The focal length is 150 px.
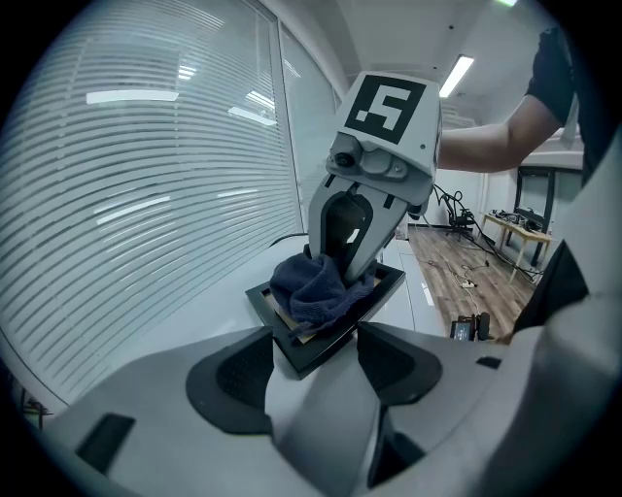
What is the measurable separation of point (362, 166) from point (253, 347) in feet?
0.509

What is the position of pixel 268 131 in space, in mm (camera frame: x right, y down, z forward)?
(-191, -525, 537)

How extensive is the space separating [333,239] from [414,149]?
0.113 metres

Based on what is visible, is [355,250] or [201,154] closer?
[355,250]

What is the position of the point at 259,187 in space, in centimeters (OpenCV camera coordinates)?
(-20.8, -24.1, 53.5)

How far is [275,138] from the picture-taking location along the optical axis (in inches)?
22.88

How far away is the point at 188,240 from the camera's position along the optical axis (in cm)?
31.7

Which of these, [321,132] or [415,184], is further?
[321,132]

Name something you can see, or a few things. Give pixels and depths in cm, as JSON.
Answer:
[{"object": "cloth", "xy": [312, 286], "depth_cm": 11.7}]

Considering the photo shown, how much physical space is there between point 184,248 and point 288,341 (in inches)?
15.04

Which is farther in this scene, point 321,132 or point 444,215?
point 444,215

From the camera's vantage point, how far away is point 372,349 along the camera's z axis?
0.257 feet

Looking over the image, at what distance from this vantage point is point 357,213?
151 mm

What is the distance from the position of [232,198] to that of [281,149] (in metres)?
0.388

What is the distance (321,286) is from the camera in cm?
11.8

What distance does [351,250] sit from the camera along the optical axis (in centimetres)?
13.6

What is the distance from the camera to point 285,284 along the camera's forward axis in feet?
0.420

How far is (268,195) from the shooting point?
59.0 cm
